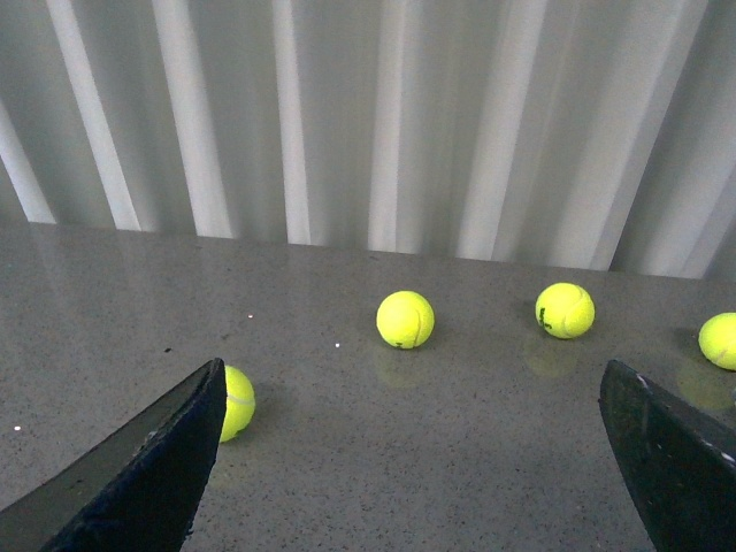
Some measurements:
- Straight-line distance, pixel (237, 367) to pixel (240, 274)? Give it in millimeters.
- ~207 mm
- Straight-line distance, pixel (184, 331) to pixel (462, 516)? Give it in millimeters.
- ~371 mm
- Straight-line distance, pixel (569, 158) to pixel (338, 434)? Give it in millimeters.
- ~512 mm
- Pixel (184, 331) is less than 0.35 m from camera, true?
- no
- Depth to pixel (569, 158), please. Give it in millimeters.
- It's about 664 mm away.
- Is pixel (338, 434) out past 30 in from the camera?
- no
